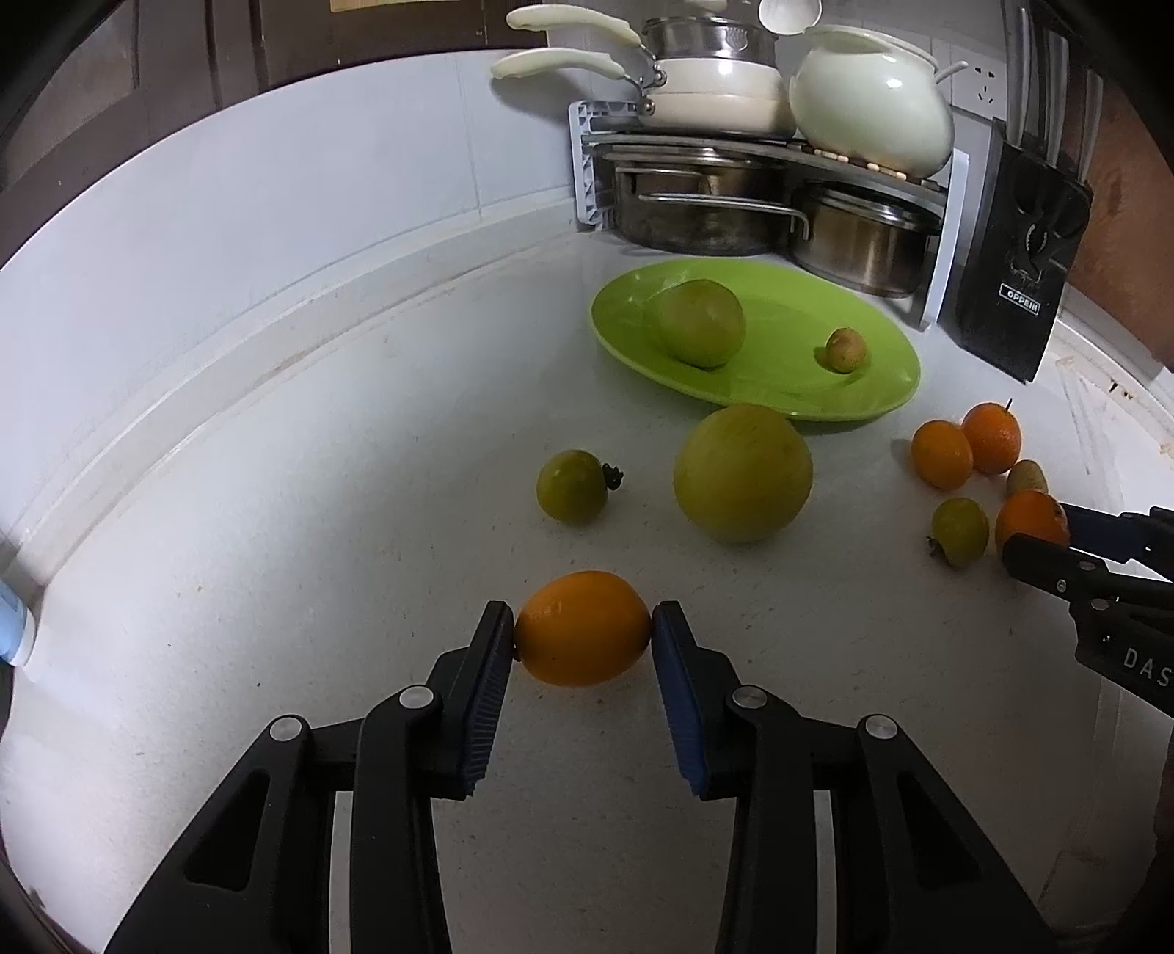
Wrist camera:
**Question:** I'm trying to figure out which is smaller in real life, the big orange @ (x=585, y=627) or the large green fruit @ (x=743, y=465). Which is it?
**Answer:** the big orange

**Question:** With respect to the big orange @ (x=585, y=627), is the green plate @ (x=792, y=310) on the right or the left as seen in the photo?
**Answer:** right

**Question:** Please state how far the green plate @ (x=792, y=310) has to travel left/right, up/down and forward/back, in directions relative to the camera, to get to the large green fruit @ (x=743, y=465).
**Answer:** left 11.0 centimeters / down 13.5 centimeters / back 15.9 centimeters

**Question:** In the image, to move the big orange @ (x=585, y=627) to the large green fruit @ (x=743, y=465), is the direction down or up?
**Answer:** up

